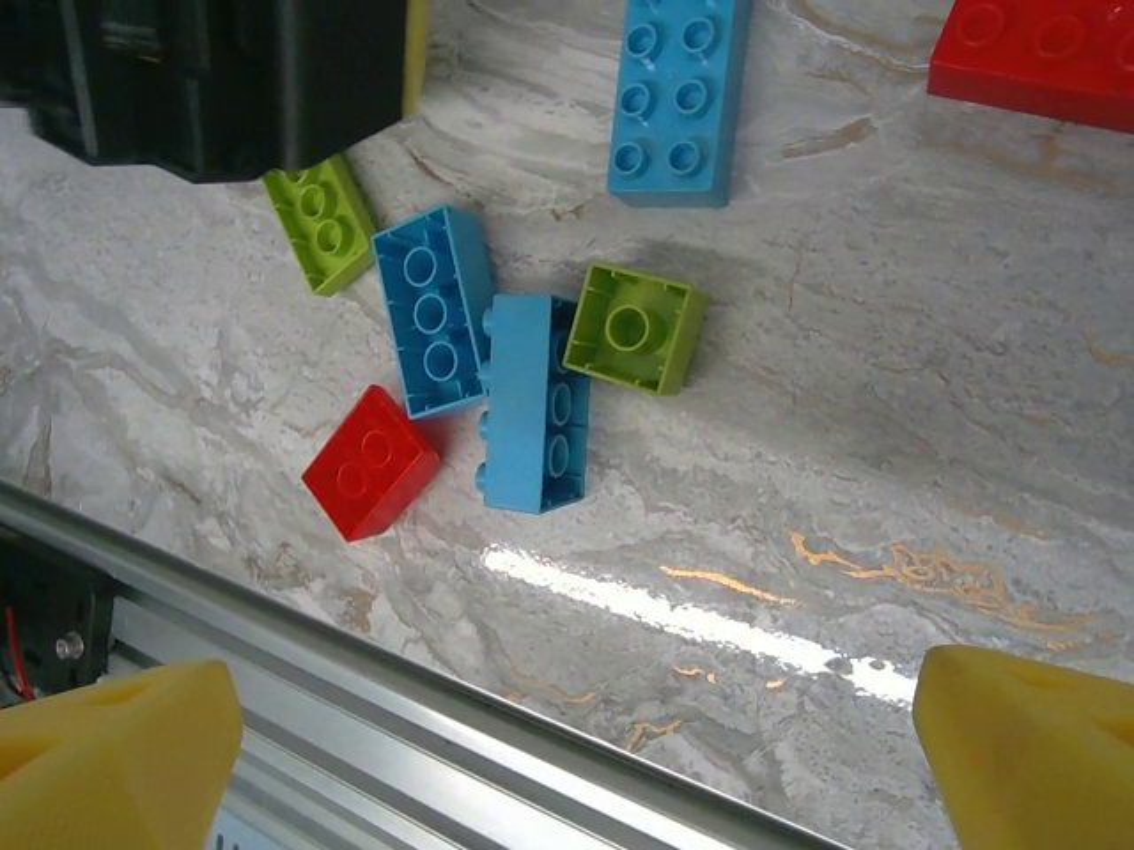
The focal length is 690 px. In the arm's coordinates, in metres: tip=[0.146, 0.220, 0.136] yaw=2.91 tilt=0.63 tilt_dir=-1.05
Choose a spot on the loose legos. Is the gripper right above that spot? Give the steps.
Loose legos: pixel (532, 408)
Where the gripper would land: (763, 544)
Error right in the picture ≈ -0.058 m
Error up in the picture ≈ 0.042 m
Picture right, in the arm's axes = (cos(yaw), sin(yaw)) = (cos(2.91), sin(2.91)) = (-0.973, 0.230)
Picture up, in the arm's axes = (-sin(yaw), cos(yaw)) = (-0.230, -0.973)
Move = error right · picture right + error up · picture up = -0.058 · (-0.973, 0.230) + 0.042 · (-0.230, -0.973) = (0.047, -0.054) m
New position = tip + move = (0.146, 0.220) + (0.047, -0.054) = (0.193, 0.166) m
Distance to move = √(0.047² + (-0.054)²) = 0.072 m
Lined up (within 0.02 m)? 0.072 ≥ 0.02, so no
